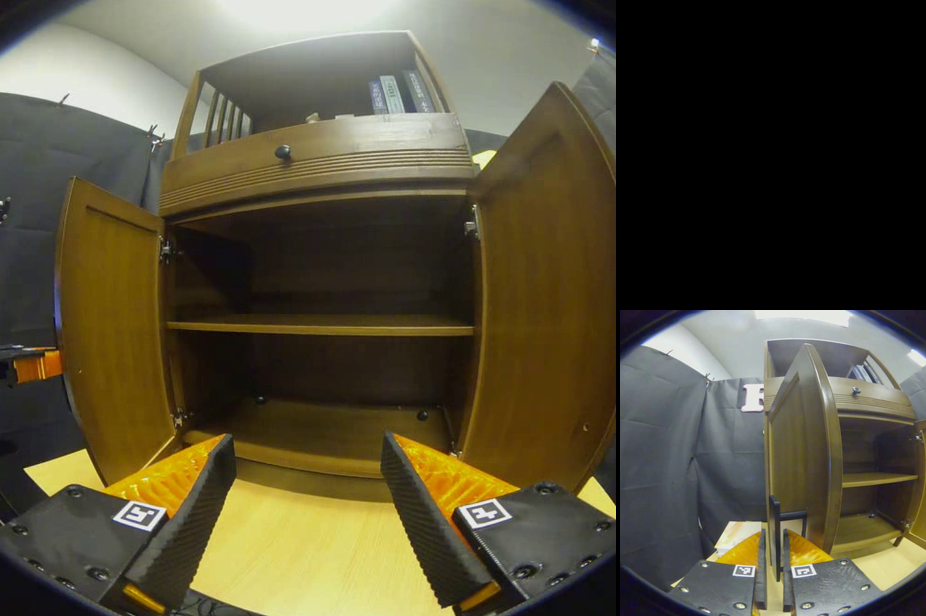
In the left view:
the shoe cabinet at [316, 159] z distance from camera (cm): 44
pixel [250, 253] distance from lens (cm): 83
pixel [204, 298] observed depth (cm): 67
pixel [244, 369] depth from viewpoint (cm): 86
